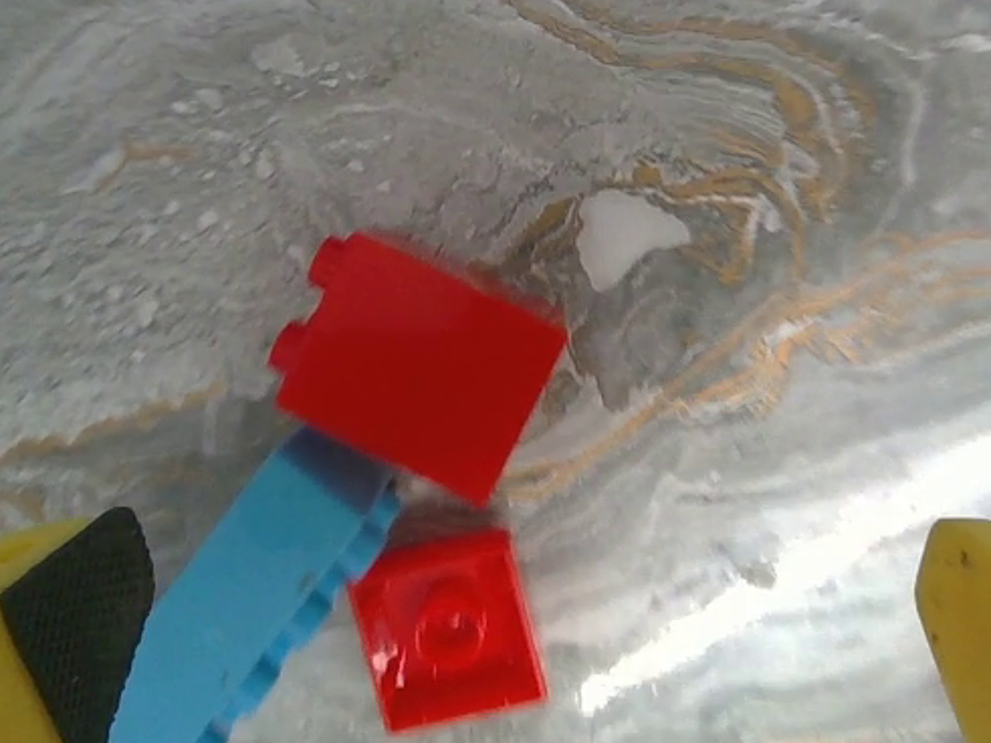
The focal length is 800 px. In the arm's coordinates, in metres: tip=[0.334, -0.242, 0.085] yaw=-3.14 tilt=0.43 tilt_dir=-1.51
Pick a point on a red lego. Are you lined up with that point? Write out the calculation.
Red lego: pixel (420, 366)
Where the gripper would land: (534, 436)
Gap right in the image ~ -0.018 m
Gap up in the image ~ 0.019 m
Image right, in the arm's axes = (cos(yaw), sin(yaw)) = (cos(-3.14), sin(-3.14)) = (-1.000, -0.002)
Image up, in the arm's axes = (-sin(yaw), cos(yaw)) = (0.002, -1.000)
Move = gap right * image right + gap up * image up = -0.018 * (-1.000, -0.002) + 0.019 * (0.002, -1.000) = (0.018, -0.019) m
Target = tip + move = (0.334, -0.242) + (0.018, -0.019) = (0.352, -0.261) m
Length of the move = sqrt(0.018**2 + (-0.019)**2) = 0.026 m
Lined up (within 0.02 m)? 0.026 >= 0.02, so no
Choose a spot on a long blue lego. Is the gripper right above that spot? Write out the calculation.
Long blue lego: pixel (313, 515)
Where the gripper would land: (534, 436)
Gap right in the image ~ -0.036 m
Gap up in the image ~ -0.006 m
Image right, in the arm's axes = (cos(yaw), sin(yaw)) = (cos(-3.14), sin(-3.14)) = (-1.000, -0.002)
Image up, in the arm's axes = (-sin(yaw), cos(yaw)) = (0.002, -1.000)
Move = gap right * image right + gap up * image up = -0.036 * (-1.000, -0.002) + (-0.006) * (0.002, -1.000) = (0.036, 0.006) m
Target = tip + move = (0.334, -0.242) + (0.036, 0.006) = (0.370, -0.236) m
Length of the move = sqrt(0.036**2 + 0.006**2) = 0.036 m
Lined up (within 0.02 m)? 0.036 >= 0.02, so no
